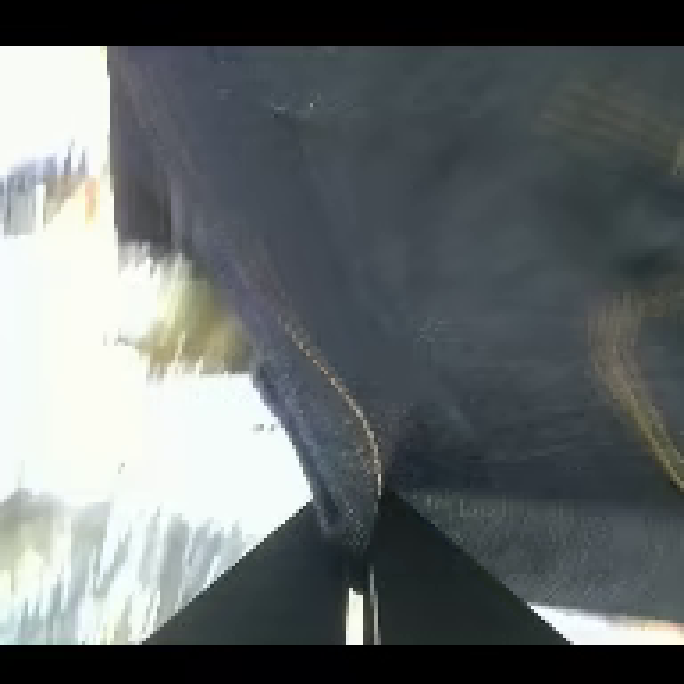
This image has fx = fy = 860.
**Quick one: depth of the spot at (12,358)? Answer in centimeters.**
About 25.6 cm

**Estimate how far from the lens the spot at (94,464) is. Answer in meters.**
About 0.265 m

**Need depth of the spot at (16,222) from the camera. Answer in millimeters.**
About 255 mm

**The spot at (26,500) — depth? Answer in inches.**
About 10.2 in

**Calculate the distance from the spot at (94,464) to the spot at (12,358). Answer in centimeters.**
About 4.1 cm

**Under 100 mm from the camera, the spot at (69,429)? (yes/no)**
No

